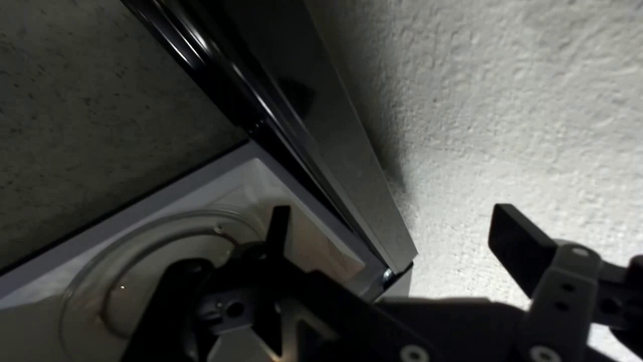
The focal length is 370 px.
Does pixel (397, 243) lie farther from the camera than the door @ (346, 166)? yep
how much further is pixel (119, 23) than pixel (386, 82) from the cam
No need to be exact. 57 mm
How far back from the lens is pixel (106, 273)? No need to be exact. 409 mm
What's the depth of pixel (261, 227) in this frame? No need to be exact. 525 mm
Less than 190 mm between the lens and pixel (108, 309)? nope
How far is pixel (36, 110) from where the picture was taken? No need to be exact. 329 mm
